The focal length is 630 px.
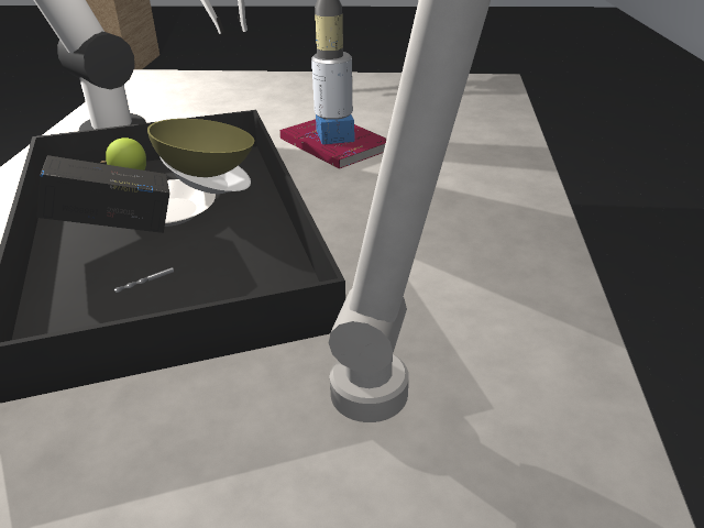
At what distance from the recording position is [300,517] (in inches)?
22.24

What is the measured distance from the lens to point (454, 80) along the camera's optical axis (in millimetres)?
461

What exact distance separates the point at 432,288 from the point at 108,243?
49.1 centimetres

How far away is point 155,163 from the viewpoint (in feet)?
3.912

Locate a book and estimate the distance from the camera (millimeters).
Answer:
(338,151), 1185 millimeters

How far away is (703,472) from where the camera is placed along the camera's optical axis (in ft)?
4.313

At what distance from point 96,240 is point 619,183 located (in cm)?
204.0

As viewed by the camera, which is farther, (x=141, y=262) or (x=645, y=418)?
(x=141, y=262)

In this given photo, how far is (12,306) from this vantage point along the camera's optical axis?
800mm

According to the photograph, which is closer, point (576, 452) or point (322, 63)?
point (576, 452)

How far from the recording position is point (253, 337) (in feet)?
2.436

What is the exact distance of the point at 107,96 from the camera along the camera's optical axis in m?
1.213

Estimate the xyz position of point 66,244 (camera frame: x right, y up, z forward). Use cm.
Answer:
(-42.9, 2.9, 95.4)

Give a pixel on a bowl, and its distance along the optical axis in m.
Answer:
[201, 141], 1.087 m

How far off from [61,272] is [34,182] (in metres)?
0.241

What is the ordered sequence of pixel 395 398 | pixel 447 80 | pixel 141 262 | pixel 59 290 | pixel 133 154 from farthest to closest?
pixel 133 154, pixel 141 262, pixel 59 290, pixel 395 398, pixel 447 80

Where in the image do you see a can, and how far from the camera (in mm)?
(332, 87), 1158 mm

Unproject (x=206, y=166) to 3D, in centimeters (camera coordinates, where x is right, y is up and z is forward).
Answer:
(-22.3, 14.9, 97.0)

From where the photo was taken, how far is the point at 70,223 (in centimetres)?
100.7

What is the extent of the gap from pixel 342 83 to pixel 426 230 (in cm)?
35.9
